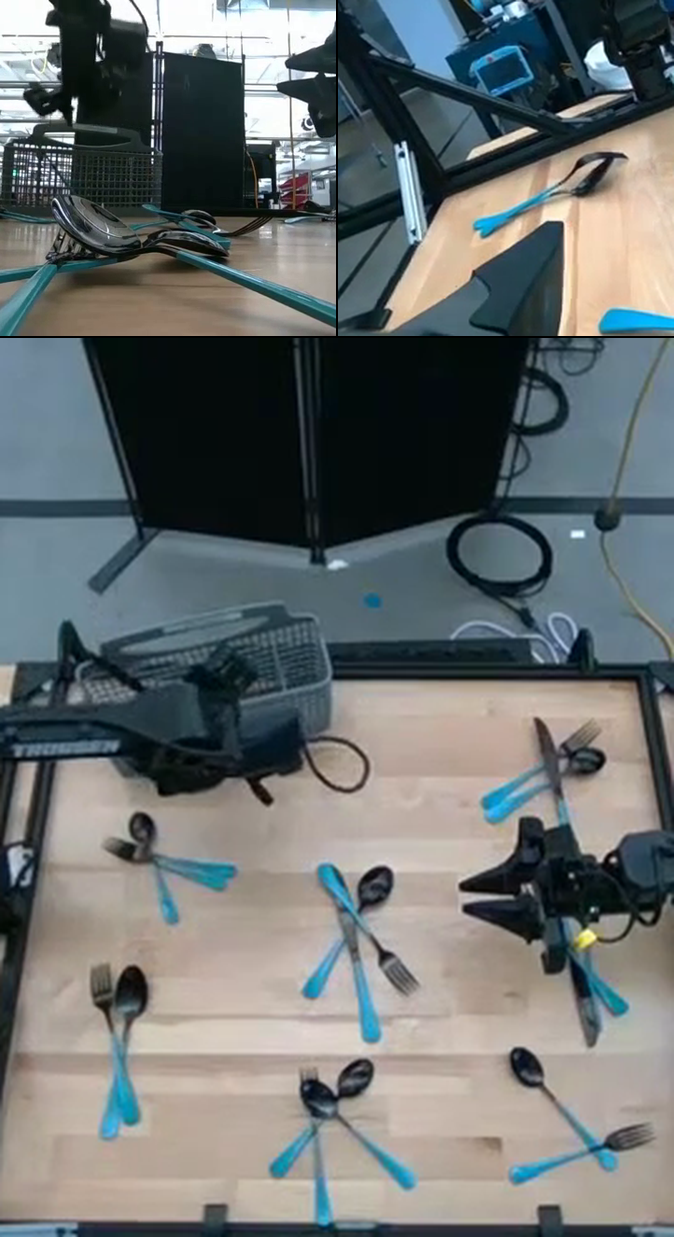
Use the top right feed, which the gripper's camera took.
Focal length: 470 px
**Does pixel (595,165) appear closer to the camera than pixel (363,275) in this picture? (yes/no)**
yes

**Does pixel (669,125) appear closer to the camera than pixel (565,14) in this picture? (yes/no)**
yes

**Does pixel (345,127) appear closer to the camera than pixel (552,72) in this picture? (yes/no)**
no

